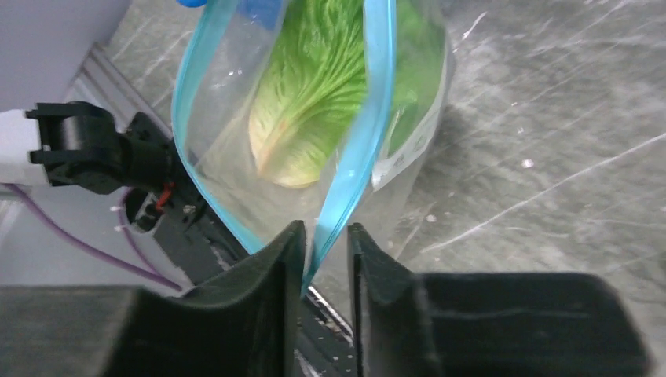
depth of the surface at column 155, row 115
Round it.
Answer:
19 inches.
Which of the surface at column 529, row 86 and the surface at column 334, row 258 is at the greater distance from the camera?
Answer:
The surface at column 334, row 258.
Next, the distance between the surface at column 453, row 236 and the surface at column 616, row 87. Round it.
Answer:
7 inches.
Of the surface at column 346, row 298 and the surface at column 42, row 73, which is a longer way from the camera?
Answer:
The surface at column 42, row 73.
